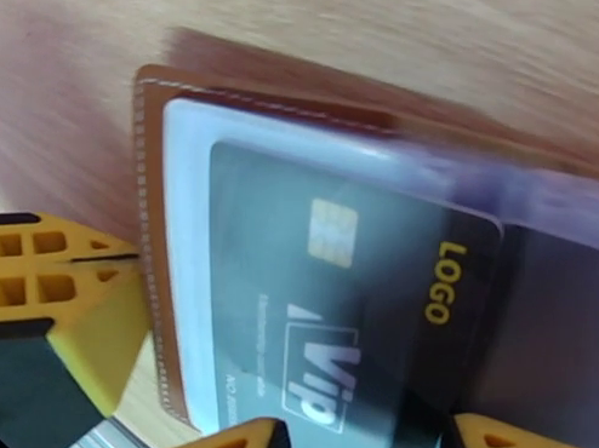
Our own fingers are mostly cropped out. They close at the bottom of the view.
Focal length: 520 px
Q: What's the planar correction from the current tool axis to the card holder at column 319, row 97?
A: 0.4 in left, 2.2 in up.
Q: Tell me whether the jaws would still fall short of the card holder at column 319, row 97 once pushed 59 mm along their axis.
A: Nope
